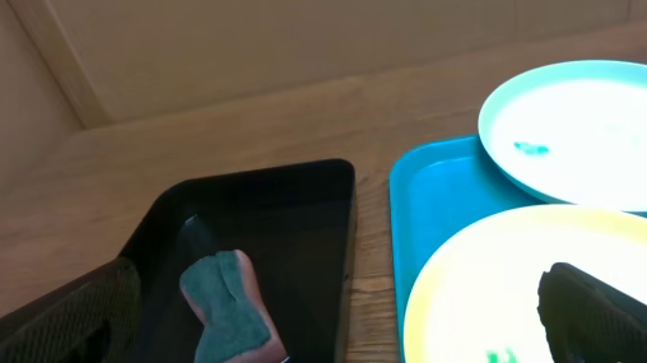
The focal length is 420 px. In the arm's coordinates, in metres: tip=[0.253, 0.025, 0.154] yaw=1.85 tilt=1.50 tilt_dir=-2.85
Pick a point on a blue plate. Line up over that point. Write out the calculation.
Blue plate: at (615, 134)
Where the gripper would land: below the image
Error right in the image: about 0.202 m
Error up in the image: about 0.230 m
Image right, in the arm's axes = (cos(yaw), sin(yaw)) = (cos(1.85), sin(1.85)) = (-0.276, 0.961)
Image up, in the arm's axes = (-sin(yaw), cos(yaw)) = (-0.961, -0.276)
Move = error right * image right + error up * image up = 0.202 * (-0.276, 0.961) + 0.230 * (-0.961, -0.276) = (-0.277, 0.131) m
New position = tip + move = (0.253, 0.025) + (-0.277, 0.131) = (-0.024, 0.156) m
Length of the move = sqrt((-0.277)^2 + 0.131^2) = 0.306 m
Lined up already (within 0.02 m)? 0.306 >= 0.02, so no
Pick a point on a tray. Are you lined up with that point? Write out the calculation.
Tray: at (434, 171)
Where the gripper would land: below the image
Error right in the image: about 0.052 m
Error up in the image: about 0.242 m
Image right, in the arm's axes = (cos(yaw), sin(yaw)) = (cos(1.85), sin(1.85)) = (-0.276, 0.961)
Image up, in the arm's axes = (-sin(yaw), cos(yaw)) = (-0.961, -0.276)
Move = error right * image right + error up * image up = 0.052 * (-0.276, 0.961) + 0.242 * (-0.961, -0.276) = (-0.247, -0.017) m
New position = tip + move = (0.253, 0.025) + (-0.247, -0.017) = (0.006, 0.008) m
Length of the move = sqrt((-0.247)^2 + (-0.017)^2) = 0.248 m
Lined up (within 0.02 m)? 0.248 >= 0.02, so no
